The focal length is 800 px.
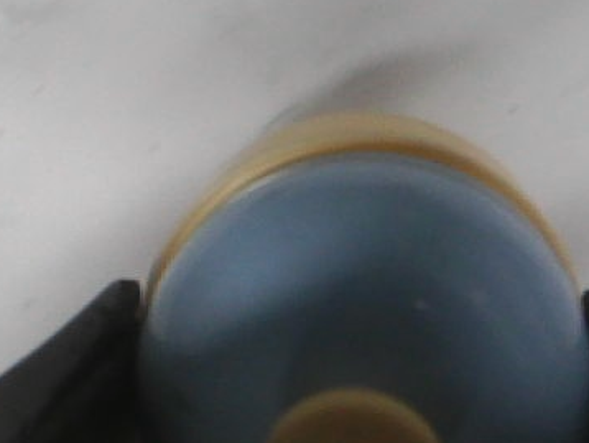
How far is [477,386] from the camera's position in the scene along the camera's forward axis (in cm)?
8.8

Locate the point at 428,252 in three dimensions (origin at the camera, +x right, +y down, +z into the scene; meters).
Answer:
(0.015, 0.003, 0.089)

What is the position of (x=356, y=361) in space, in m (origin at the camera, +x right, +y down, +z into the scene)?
(0.007, 0.015, 0.087)

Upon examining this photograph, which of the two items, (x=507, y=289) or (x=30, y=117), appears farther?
(x=30, y=117)

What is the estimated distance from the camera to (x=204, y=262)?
0.10 metres

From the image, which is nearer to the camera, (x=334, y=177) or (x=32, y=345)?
(x=334, y=177)

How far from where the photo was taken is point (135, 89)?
0.17m

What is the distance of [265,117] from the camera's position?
0.569ft

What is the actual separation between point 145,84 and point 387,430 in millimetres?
113

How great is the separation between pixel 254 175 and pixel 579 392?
0.05 metres

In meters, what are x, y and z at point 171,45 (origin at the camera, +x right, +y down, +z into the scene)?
(-0.026, -0.038, 0.173)

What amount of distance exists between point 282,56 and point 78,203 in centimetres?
5.4

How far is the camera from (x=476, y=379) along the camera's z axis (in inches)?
3.45

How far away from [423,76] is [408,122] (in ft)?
0.05

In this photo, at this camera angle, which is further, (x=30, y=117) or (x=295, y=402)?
(x=30, y=117)

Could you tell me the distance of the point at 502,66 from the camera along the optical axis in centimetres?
16.7

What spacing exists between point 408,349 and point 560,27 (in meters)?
0.10

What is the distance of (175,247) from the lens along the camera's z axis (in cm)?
12.1

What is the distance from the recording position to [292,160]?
102 millimetres

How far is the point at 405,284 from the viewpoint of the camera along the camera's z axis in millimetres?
88

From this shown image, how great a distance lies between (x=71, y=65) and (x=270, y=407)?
11.1 centimetres
